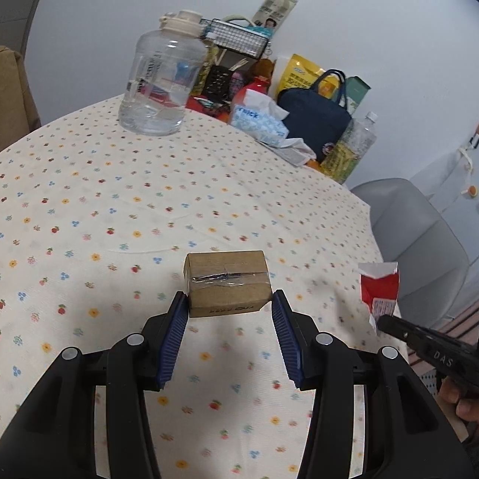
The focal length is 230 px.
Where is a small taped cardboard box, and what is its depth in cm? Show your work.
Pixel: (227, 287)
Edges: (186, 286), (269, 278)
Size in pixels = sqrt((269 - 186)^2 + (286 - 278)^2) = 83 px
Physical size: about 4.6 cm
Distance = focal length * physical size / size in pixels = 230 * 4.6 / 83 = 12.7 cm
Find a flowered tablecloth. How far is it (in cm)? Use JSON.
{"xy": [79, 186], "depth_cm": 21.1}
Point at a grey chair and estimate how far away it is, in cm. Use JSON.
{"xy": [411, 238], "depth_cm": 52.4}
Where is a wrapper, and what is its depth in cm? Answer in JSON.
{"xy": [379, 285], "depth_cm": 19.6}
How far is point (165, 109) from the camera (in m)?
0.320
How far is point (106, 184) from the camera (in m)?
0.229
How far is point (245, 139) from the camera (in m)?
0.470
